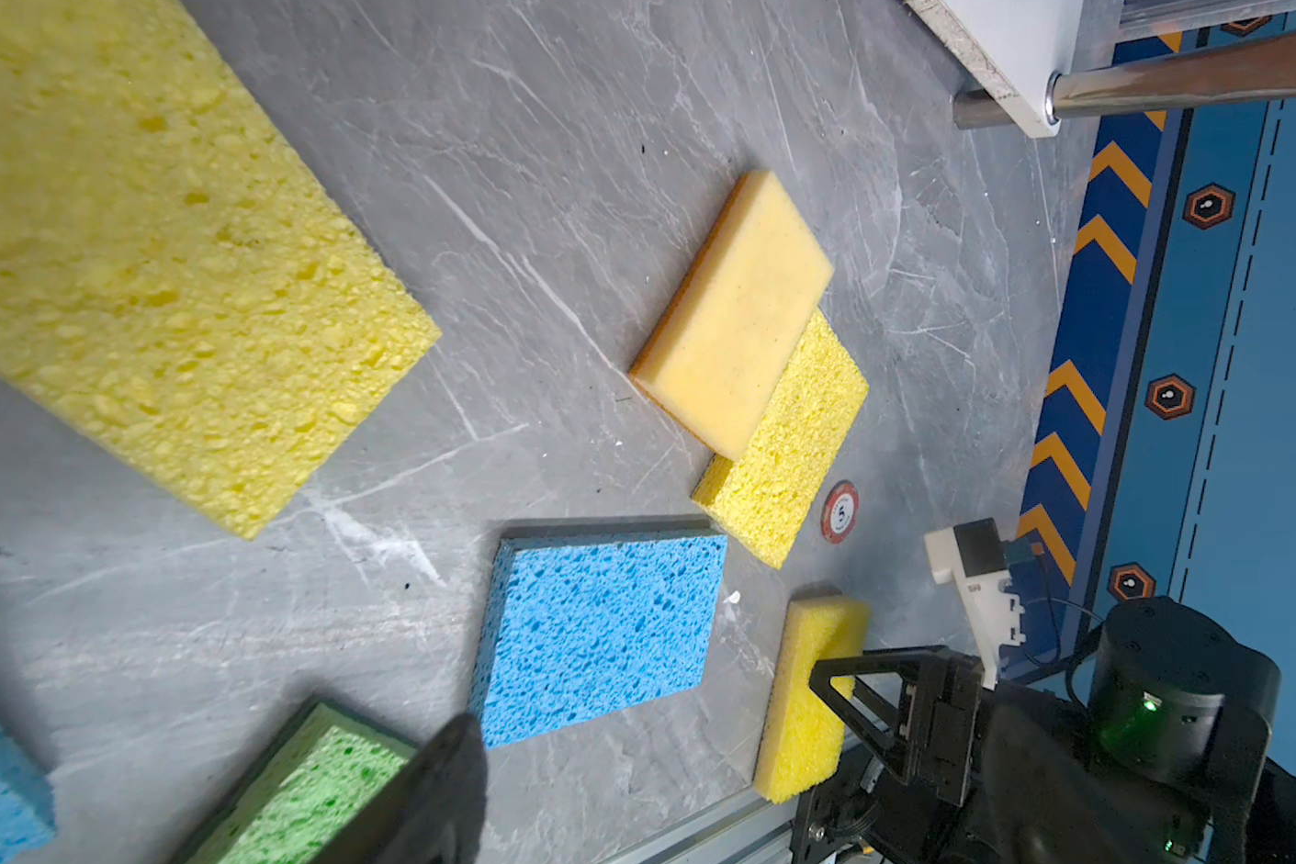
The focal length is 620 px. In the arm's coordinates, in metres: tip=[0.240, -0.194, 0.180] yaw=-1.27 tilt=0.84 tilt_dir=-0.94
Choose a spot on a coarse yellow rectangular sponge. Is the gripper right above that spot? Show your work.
Coarse yellow rectangular sponge: pixel (114, 235)
Where the gripper would land: (365, 477)
Gap right in the image ≈ -0.050 m
Gap up in the image ≈ 0.073 m
Image right, in the arm's axes = (cos(yaw), sin(yaw)) = (cos(-1.27), sin(-1.27)) = (0.296, -0.955)
Image up, in the arm's axes = (-sin(yaw), cos(yaw)) = (0.955, 0.296)
Move = gap right × image right + gap up × image up = -0.050 × (0.296, -0.955) + 0.073 × (0.955, 0.296) = (0.055, 0.069) m
Target = tip + move = (0.240, -0.194) + (0.055, 0.069) = (0.295, -0.125) m
Distance to move = √(0.055² + 0.069²) = 0.088 m
Lined up (within 0.02 m)? 0.088 ≥ 0.02, so no
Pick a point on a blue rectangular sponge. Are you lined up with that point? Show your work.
Blue rectangular sponge: pixel (598, 606)
Where the gripper would land: (365, 477)
Gap right in the image ≈ 0.077 m
Gap up in the image ≈ -0.071 m
Image right, in the arm's axes = (cos(yaw), sin(yaw)) = (cos(-1.27), sin(-1.27)) = (0.296, -0.955)
Image up, in the arm's axes = (-sin(yaw), cos(yaw)) = (0.955, 0.296)
Move = gap right × image right + gap up × image up = 0.077 × (0.296, -0.955) + (-0.071) × (0.955, 0.296) = (-0.045, -0.095) m
Target = tip + move = (0.240, -0.194) + (-0.045, -0.095) = (0.195, -0.289) m
Distance to move = √((-0.045)² + (-0.095)²) = 0.105 m
Lined up (within 0.02 m)? 0.105 ≥ 0.02, so no
